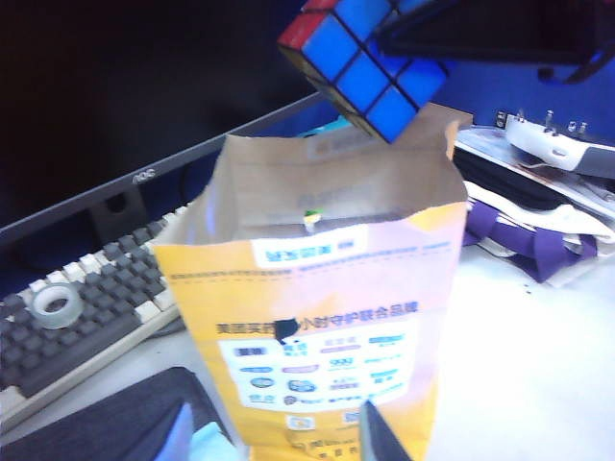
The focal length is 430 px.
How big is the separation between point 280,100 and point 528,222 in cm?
35.4

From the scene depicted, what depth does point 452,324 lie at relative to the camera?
501 mm

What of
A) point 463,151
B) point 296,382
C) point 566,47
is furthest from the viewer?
point 463,151

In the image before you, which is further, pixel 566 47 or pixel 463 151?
pixel 463 151

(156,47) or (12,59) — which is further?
(156,47)

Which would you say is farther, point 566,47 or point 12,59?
point 12,59

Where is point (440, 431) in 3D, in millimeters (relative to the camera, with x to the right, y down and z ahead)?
(115, 184, 403)

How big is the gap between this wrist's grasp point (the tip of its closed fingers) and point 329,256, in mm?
121

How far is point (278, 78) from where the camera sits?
52.7 centimetres

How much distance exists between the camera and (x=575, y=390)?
430 mm

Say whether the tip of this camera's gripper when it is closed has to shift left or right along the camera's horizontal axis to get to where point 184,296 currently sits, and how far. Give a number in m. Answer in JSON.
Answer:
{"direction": "left", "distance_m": 0.059}

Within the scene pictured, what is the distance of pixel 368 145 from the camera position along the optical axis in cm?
28.5

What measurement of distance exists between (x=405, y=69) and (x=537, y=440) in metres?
0.36

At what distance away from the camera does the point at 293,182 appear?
0.29m

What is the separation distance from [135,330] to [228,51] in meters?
0.31

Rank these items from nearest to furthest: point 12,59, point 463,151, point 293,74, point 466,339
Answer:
point 12,59
point 466,339
point 293,74
point 463,151

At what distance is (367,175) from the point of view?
29.4 cm

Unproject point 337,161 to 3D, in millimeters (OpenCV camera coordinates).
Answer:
(15, -46, 288)

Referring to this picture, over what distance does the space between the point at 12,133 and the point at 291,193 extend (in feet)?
0.76

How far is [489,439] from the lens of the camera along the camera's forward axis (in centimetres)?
39.6

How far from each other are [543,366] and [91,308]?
48.2 centimetres

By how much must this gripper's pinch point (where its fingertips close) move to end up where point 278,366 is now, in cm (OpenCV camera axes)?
(-1.4, 4.5, 17.4)

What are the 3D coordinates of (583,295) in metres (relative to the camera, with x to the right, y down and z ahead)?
(0.322, 0.077, 0.528)

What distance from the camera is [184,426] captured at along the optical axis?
92 millimetres

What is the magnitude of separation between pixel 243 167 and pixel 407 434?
250 millimetres

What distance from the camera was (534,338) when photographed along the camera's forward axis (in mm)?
481

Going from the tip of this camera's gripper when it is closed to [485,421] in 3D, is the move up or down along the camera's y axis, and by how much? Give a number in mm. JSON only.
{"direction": "down", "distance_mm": 139}
